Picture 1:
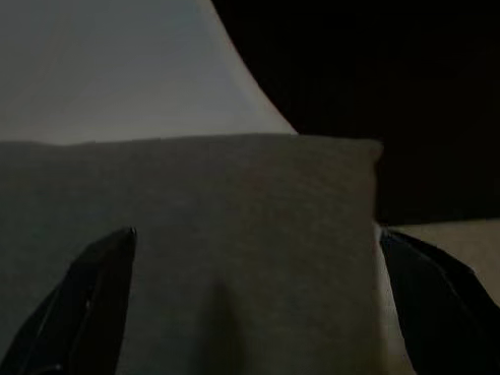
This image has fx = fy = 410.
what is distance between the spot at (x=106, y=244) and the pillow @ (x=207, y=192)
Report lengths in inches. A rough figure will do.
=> About 5 in
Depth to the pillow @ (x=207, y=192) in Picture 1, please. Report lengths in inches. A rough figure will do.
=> About 9 in
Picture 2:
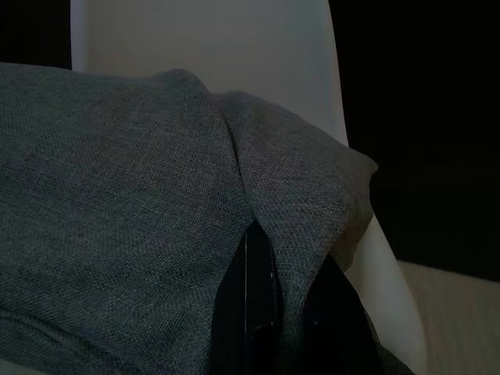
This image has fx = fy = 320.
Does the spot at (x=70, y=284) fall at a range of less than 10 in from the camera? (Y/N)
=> Y
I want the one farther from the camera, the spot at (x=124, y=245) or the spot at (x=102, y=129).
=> The spot at (x=102, y=129)
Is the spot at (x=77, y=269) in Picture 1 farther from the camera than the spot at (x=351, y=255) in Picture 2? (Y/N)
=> N
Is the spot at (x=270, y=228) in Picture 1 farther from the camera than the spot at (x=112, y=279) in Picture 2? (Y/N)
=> Y
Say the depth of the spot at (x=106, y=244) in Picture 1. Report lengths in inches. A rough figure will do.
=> About 4 in
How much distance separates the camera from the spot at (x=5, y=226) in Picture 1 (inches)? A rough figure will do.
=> About 8 in
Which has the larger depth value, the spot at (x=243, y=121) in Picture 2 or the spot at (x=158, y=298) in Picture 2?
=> The spot at (x=243, y=121) in Picture 2
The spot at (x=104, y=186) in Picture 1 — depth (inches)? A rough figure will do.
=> About 9 in
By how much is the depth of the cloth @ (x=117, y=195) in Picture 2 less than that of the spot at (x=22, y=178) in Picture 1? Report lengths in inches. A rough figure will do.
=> 5 in
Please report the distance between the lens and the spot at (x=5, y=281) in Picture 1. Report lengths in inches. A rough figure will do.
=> About 7 in
